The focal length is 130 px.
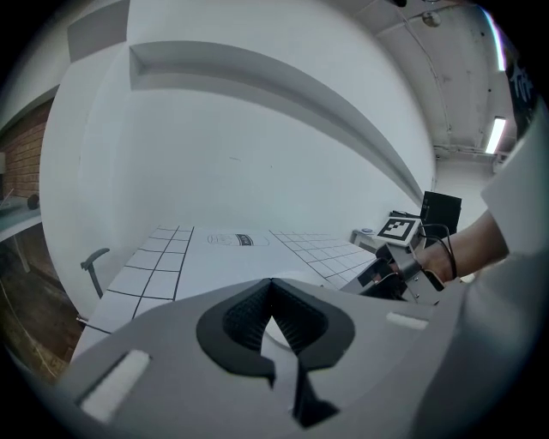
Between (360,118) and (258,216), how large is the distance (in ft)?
2.689

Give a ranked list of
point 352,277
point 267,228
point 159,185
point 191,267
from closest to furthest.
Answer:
1. point 191,267
2. point 352,277
3. point 159,185
4. point 267,228

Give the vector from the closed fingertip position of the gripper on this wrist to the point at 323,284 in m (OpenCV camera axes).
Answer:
(0.098, 0.087, 0.138)

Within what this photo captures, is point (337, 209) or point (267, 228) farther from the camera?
point (337, 209)

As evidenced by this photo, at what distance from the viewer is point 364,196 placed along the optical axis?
898 mm

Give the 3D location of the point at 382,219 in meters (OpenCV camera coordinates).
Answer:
(1.134, 0.010, 1.126)

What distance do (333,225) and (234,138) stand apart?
30.31 inches

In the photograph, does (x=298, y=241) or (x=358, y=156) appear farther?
(x=358, y=156)

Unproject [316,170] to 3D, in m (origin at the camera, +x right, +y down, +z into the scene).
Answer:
(0.233, -0.265, 0.671)

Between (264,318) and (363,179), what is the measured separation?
3.562ft

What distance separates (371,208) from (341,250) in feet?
2.687

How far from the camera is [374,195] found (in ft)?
3.140

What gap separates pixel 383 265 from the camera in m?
0.159

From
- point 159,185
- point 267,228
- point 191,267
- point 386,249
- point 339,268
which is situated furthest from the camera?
point 267,228

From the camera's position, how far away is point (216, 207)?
1.750 feet

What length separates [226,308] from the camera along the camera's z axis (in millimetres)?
62

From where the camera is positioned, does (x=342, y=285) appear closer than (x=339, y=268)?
Yes

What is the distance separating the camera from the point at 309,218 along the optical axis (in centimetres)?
73.7

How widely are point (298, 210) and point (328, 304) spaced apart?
643 mm

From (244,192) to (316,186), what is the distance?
396 mm

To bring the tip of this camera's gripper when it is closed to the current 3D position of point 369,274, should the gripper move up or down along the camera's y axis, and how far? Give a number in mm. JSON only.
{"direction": "down", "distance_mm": 36}

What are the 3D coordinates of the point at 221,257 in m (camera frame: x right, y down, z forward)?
(-0.123, 0.093, 0.286)

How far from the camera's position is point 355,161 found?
2.535 feet

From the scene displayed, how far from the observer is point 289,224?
0.695m

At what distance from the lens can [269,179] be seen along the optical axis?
591 millimetres

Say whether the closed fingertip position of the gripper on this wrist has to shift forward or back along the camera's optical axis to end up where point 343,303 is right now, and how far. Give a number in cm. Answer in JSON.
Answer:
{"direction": "back", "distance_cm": 4.7}

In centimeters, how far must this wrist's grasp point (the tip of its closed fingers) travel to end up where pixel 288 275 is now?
17.1
